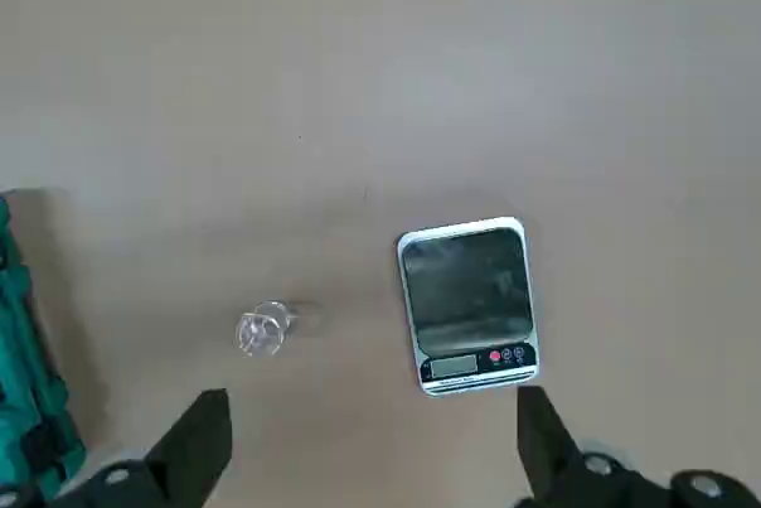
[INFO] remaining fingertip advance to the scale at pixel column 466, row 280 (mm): 393
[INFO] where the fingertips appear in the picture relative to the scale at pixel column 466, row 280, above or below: below
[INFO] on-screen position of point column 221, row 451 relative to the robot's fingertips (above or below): below
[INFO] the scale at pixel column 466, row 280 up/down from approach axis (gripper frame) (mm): down 61
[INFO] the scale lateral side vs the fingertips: right
